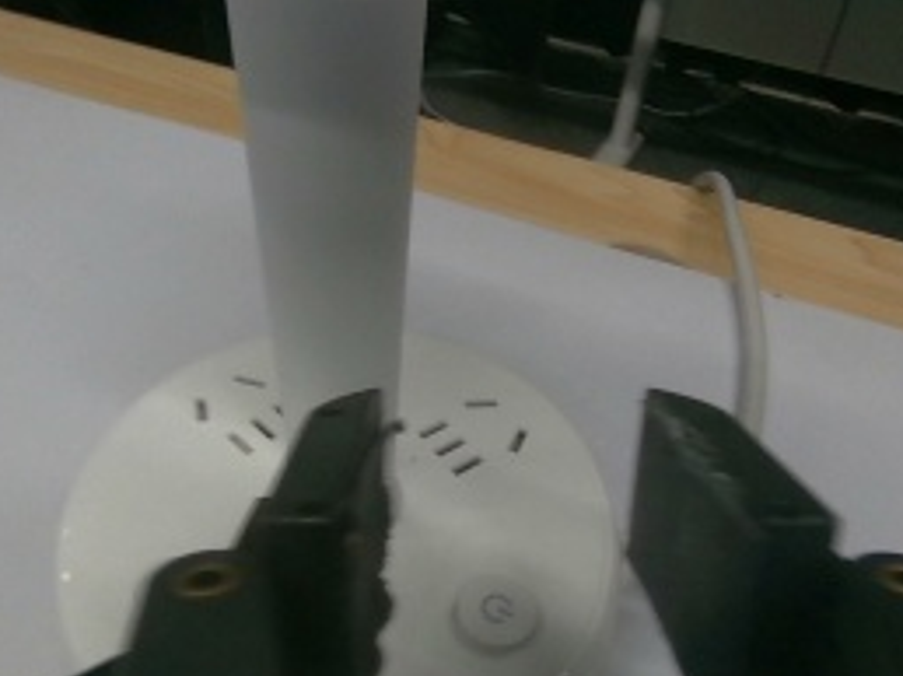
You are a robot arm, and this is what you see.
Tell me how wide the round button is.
16 mm
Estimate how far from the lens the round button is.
144 mm
